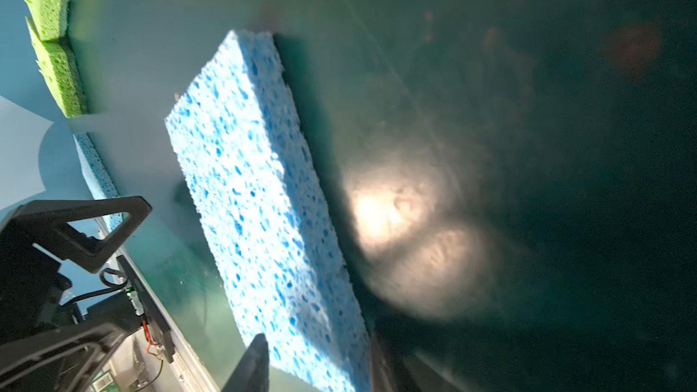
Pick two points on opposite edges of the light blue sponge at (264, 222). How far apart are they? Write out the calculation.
Physical span ≈ 11.7 cm
Opposite edges: (212, 59), (317, 388)
Span in pixels = √((317 - 212)² + (388 - 59)²) = 345 px
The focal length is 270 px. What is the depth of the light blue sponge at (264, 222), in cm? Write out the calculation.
Distance from the camera = focal length · physical span / span in pixels = 270 · 11.7 / 345 = 9.2 cm
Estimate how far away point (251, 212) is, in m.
0.102
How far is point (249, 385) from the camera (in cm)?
7.2
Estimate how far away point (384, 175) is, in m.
0.077
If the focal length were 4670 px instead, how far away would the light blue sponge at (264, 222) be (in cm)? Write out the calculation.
Distance from the camera = focal length · physical span / span in pixels = 4670 · 11.7 / 345 = 158.4 cm
